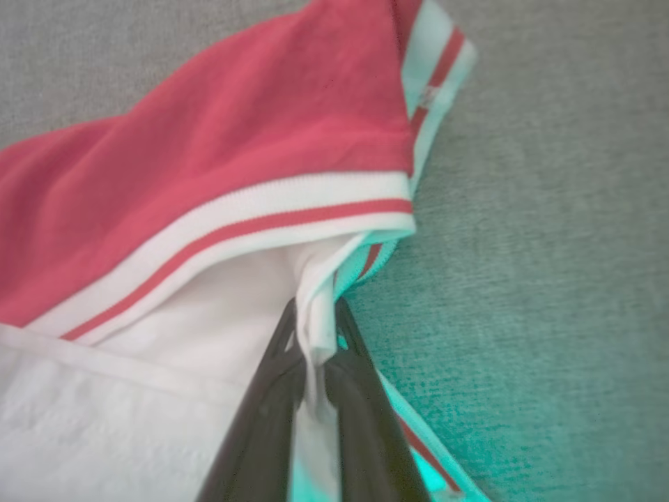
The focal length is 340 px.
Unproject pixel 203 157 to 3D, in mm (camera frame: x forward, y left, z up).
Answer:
(93, 36, 25)

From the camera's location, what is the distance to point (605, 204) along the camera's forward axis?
0.100 meters

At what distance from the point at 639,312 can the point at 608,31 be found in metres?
0.084

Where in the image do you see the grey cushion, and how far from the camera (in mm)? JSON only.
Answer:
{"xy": [597, 348], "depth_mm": 94}

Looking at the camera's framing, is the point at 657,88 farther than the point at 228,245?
Yes

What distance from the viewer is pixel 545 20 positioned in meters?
0.112

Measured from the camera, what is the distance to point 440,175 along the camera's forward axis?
105 mm

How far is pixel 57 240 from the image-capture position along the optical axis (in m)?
0.099

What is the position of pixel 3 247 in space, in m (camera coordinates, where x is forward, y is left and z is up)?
(0.098, 0.103, 0.002)

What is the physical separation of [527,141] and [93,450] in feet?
0.482

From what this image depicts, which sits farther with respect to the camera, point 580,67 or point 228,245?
point 580,67

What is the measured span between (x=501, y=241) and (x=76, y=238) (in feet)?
0.410

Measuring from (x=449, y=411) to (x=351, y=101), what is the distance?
0.088 metres

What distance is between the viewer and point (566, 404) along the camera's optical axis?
0.092 metres

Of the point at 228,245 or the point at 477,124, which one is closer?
the point at 228,245

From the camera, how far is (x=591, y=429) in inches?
3.57

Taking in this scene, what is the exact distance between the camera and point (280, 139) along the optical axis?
9.2cm

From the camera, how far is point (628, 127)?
0.339ft
